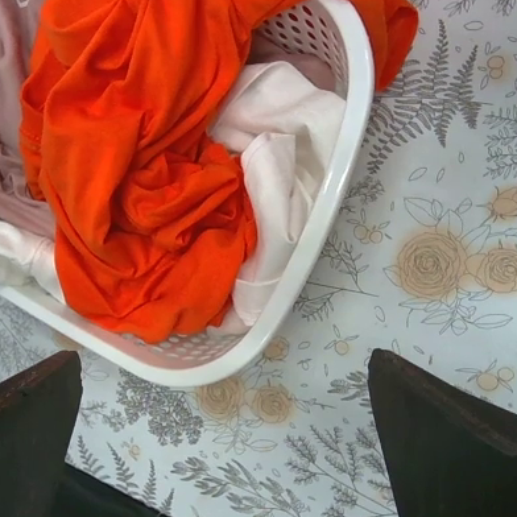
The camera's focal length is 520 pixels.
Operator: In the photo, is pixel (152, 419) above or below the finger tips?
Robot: below
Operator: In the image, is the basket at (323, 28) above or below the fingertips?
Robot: above
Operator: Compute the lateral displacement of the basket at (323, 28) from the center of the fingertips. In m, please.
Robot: right 0.05
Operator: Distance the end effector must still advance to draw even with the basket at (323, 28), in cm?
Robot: 21
